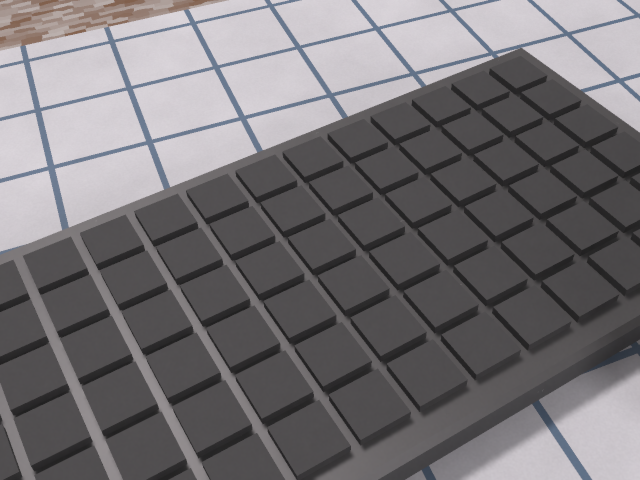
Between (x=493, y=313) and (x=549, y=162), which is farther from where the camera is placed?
(x=549, y=162)

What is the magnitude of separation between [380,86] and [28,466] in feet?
0.681

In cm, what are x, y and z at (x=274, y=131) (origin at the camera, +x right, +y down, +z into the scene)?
(-1.8, -4.4, 31.5)

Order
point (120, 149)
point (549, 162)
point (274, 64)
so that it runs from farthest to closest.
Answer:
point (274, 64) > point (120, 149) > point (549, 162)

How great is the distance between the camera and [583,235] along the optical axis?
249 mm

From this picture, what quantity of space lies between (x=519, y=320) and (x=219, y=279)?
91 millimetres

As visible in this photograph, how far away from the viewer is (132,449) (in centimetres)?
20.2

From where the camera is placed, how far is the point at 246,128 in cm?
31.7

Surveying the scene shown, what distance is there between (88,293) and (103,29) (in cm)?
17.8

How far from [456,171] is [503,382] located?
0.275ft

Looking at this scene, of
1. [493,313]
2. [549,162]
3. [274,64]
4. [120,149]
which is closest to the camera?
[493,313]

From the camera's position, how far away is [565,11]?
0.371 m

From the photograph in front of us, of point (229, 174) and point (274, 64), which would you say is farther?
point (274, 64)

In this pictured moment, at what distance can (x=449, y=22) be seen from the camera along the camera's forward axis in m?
0.367

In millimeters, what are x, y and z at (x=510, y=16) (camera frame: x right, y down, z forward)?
(90, -106, 369)

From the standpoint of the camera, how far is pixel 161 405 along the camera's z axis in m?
0.214

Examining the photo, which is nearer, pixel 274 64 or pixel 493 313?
pixel 493 313

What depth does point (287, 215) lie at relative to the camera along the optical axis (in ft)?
0.849

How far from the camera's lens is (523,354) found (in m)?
0.223

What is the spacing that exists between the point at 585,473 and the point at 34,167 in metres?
0.225

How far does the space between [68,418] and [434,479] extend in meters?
0.100

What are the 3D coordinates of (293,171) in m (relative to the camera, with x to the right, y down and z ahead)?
(-0.009, -0.024, 0.278)

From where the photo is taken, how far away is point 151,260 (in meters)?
0.247
